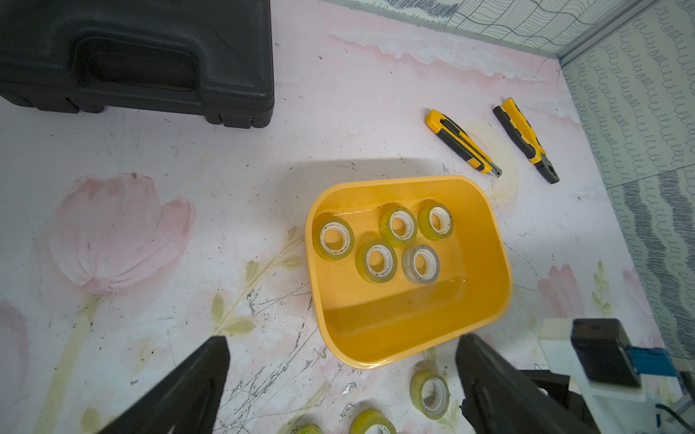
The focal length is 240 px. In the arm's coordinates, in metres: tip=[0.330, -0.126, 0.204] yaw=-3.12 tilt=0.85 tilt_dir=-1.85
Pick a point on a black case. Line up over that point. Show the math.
Black case: pixel (179, 56)
Spot straight below the gripper: (288, 319)
Offset right in the picture ~ -0.126 m
Offset up in the picture ~ 0.227 m
Picture right, in the arm's axes = (cos(yaw), sin(yaw)) = (cos(-3.12), sin(-3.12)) = (-1.000, -0.022)
Picture up, in the arm's axes = (-sin(yaw), cos(yaw)) = (0.022, -1.000)
Move = offset right * picture right + offset up * picture up = -0.126 * (-1.000, -0.022) + 0.227 * (0.022, -1.000) = (0.131, -0.224) m
Target = tip + move = (0.330, -0.126) + (0.131, -0.224) = (0.461, -0.350) m
Distance to move = sqrt(0.131**2 + (-0.224)**2) = 0.259 m
Lined up before moving (within 0.02 m)? 0.259 >= 0.02, so no
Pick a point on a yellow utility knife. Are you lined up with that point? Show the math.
Yellow utility knife: pixel (452, 134)
Spot straight below the gripper: (288, 319)
Offset right in the picture ~ 0.235 m
Offset up in the picture ~ 0.248 m
Picture right, in the arm's axes = (cos(yaw), sin(yaw)) = (cos(-3.12), sin(-3.12)) = (-1.000, -0.022)
Picture up, in the arm's axes = (-sin(yaw), cos(yaw)) = (0.022, -1.000)
Move = offset right * picture right + offset up * picture up = 0.235 * (-1.000, -0.022) + 0.248 * (0.022, -1.000) = (-0.230, -0.253) m
Target = tip + move = (0.330, -0.126) + (-0.230, -0.253) = (0.100, -0.379) m
Distance to move = sqrt((-0.230)**2 + (-0.253)**2) = 0.342 m
Lined up (within 0.02 m)? 0.342 >= 0.02, so no
